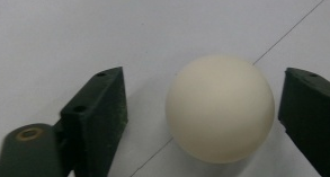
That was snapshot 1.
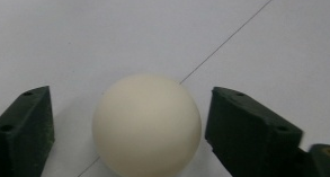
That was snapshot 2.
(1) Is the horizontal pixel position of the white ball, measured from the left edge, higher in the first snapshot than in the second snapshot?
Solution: Yes.
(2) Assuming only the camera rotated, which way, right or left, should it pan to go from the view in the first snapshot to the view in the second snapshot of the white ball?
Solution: Right.
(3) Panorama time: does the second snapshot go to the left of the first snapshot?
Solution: No.
